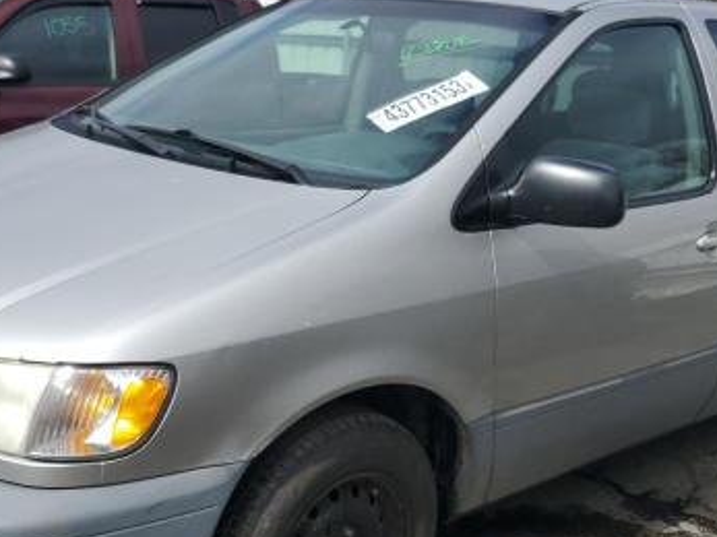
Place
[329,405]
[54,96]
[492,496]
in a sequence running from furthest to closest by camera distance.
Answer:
1. [54,96]
2. [492,496]
3. [329,405]

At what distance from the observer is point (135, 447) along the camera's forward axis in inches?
89.8

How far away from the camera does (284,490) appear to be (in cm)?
252

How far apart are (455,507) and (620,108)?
135cm

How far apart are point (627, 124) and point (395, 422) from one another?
1.31 metres

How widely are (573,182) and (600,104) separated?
0.67m

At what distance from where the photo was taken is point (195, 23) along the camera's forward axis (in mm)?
6366

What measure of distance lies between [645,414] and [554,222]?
3.24 ft

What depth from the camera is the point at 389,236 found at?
8.93ft

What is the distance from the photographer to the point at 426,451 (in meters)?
3.06

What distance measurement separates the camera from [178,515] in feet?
7.71

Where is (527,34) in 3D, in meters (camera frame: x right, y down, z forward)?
(0.50, -0.69, 3.29)

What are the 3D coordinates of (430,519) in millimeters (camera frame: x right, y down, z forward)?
(193, 670, 2957)

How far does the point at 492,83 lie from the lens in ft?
10.3

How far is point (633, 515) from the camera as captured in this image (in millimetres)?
4001

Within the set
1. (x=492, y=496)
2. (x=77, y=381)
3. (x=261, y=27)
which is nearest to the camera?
(x=77, y=381)

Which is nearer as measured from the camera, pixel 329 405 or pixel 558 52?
pixel 329 405

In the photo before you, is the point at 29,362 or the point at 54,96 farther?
the point at 54,96

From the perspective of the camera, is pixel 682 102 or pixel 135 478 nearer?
pixel 135 478

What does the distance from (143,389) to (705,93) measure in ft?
7.55

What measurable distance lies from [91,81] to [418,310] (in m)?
3.70

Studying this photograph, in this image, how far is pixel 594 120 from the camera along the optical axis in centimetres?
338

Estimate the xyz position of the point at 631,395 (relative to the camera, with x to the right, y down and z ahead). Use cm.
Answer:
(86, 40, 350)
